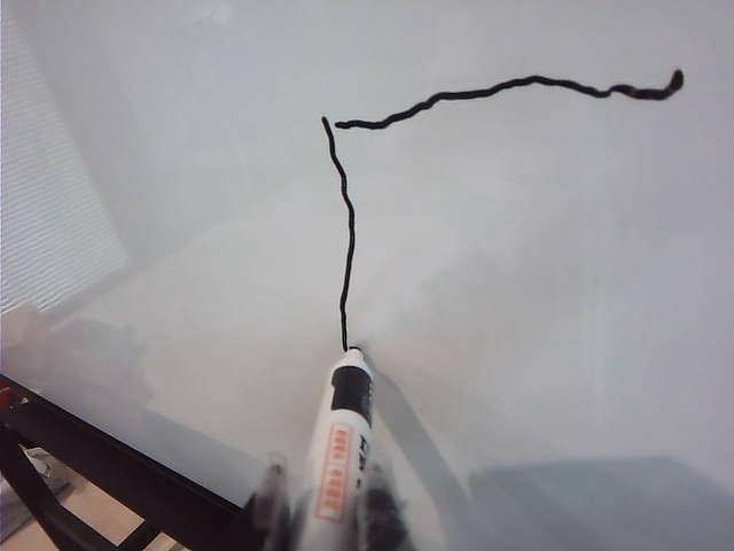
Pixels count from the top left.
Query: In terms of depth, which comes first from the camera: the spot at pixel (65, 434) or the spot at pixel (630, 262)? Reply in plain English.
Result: Looks like the spot at pixel (630, 262).
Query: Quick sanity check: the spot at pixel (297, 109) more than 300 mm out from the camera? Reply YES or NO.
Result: NO
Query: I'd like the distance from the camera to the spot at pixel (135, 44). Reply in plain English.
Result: Estimated at 180 mm.
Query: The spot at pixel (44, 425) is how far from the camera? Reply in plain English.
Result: The camera is 491 mm from the spot at pixel (44, 425).
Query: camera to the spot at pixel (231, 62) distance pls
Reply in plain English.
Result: The spot at pixel (231, 62) sits about 159 mm away.
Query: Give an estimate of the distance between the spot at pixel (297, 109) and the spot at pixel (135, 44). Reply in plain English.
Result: Straight line: 72 mm.
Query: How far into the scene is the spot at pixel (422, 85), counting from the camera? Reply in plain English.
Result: Around 127 mm.
